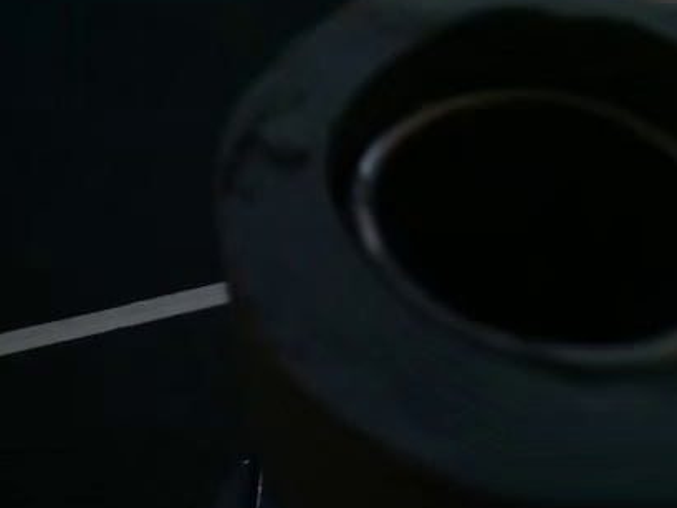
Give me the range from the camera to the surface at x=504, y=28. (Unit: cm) Approx. 6.6 cm.
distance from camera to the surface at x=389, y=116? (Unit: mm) Approx. 66 mm.
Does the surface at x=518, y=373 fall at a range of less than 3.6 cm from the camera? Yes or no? No.
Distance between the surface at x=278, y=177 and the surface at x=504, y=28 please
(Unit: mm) Approx. 27 mm.
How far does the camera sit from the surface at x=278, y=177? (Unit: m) Approx. 0.057 m.
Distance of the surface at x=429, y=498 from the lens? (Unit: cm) Approx. 5.0 cm.
